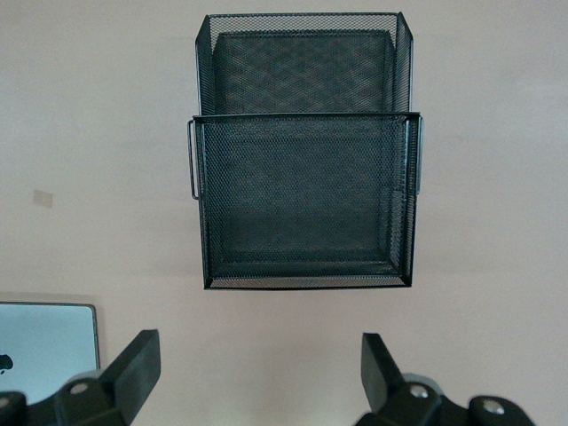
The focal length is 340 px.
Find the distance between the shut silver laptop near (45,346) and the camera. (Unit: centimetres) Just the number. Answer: 57.9
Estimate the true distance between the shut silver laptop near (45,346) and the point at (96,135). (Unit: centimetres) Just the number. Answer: 37.1
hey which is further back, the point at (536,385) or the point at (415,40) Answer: point at (536,385)
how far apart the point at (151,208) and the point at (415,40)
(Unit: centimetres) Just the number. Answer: 47.4
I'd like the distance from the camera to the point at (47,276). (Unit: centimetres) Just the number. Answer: 56.4
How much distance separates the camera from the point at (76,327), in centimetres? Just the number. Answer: 57.2
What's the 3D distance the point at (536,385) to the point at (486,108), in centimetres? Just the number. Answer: 48.0
